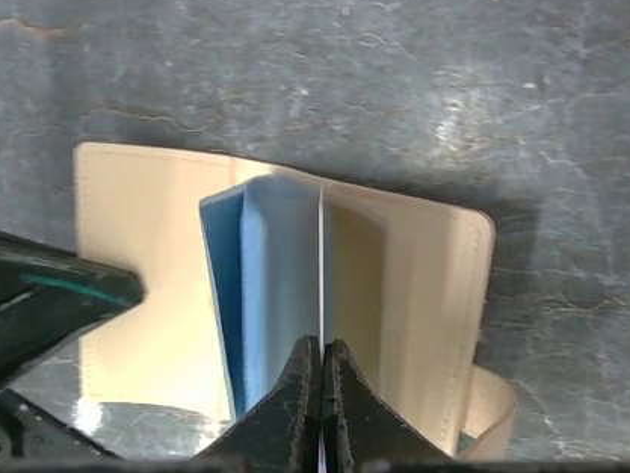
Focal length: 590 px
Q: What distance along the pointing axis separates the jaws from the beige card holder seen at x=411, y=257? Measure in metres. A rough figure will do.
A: 0.04 metres more.
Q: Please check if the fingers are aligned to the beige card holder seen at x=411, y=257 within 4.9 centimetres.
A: yes
